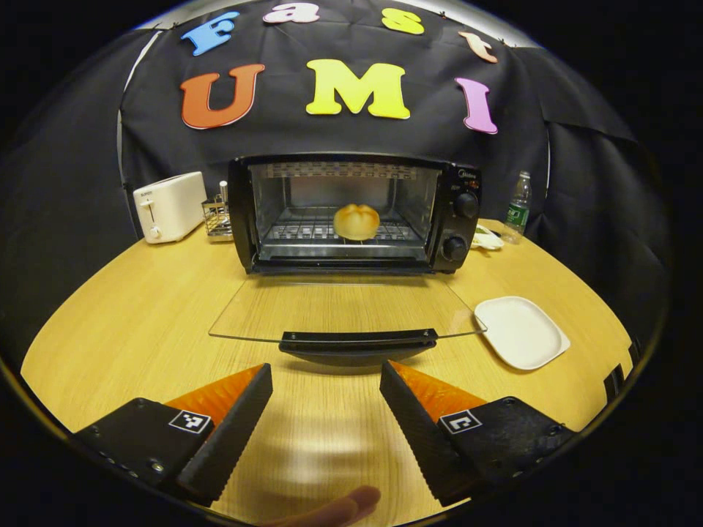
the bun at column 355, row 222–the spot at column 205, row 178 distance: 0.577 metres
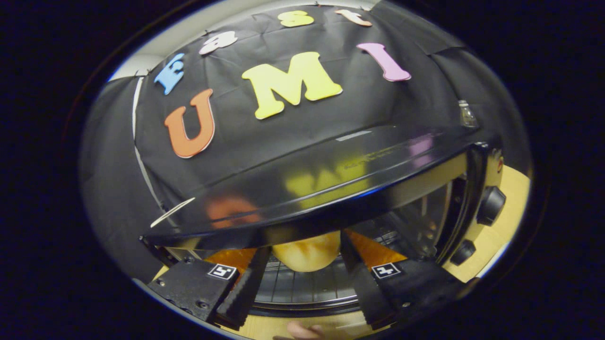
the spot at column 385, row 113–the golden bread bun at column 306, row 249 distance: 0.600 metres
